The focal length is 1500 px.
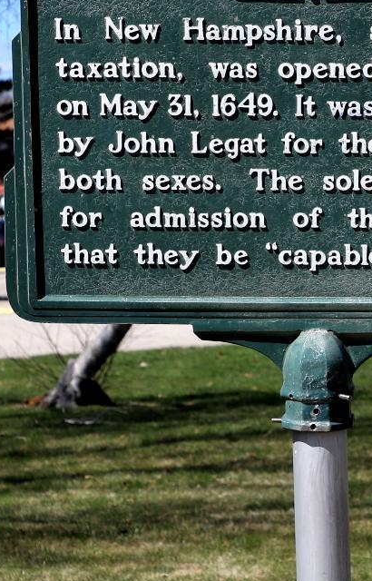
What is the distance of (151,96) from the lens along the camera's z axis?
361 cm

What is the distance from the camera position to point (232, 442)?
11.1 metres

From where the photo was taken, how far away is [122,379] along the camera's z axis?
15.2 m

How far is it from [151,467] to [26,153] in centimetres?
684

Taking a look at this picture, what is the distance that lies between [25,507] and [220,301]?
5722 millimetres

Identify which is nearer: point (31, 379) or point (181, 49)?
point (181, 49)

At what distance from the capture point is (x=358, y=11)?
3.54 m

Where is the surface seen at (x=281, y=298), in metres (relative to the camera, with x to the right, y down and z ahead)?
(0.23, 0.02, 3.56)

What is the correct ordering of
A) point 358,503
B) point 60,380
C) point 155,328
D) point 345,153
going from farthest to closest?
1. point 155,328
2. point 60,380
3. point 358,503
4. point 345,153

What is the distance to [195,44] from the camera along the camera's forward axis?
3598 mm

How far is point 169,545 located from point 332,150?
471 centimetres

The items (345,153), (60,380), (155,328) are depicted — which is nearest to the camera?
(345,153)

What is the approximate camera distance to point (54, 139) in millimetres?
3645

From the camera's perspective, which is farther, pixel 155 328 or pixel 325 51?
pixel 155 328

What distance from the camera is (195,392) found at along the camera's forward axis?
14.2m

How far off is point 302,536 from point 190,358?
13604mm

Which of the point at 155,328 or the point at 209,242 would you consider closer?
the point at 209,242

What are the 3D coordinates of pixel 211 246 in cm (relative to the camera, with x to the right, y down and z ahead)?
(6, -10, 359)

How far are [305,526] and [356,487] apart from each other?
5851 mm

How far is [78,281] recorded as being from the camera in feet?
12.0

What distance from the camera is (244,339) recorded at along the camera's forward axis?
11.8 feet

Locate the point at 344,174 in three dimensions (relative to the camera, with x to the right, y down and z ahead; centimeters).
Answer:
(38, -27, 356)

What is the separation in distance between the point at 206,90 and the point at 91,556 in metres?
4.63
